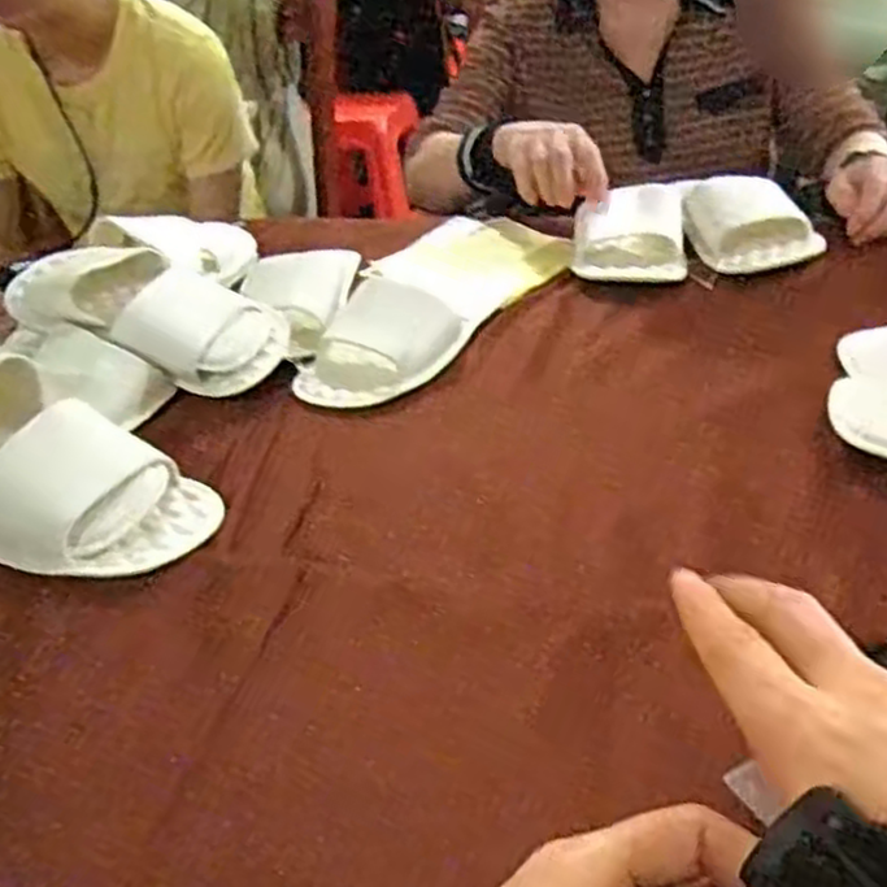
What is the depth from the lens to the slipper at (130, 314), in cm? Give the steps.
Edge pixels: (30, 265), (280, 364)
Real size parallel to the image plane ≈ 22.3 cm
Size in the image = √((280 - 30)² + (364 - 265)²) = 269 px
Focal length ≈ 940 px
Depth = focal length × real size / size in the image = 940 × 22.3 / 269 = 77.9 cm
